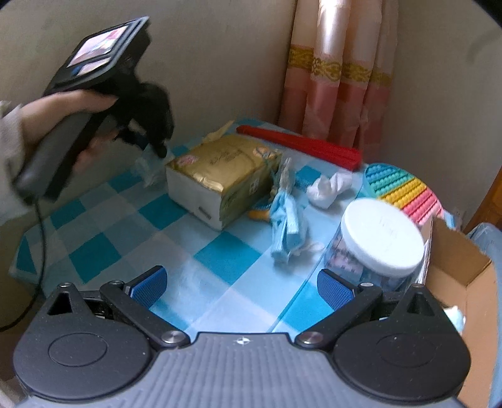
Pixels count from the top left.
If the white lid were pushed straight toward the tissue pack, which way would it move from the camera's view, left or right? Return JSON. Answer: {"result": "left"}
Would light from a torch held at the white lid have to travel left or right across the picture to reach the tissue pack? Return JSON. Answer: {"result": "left"}
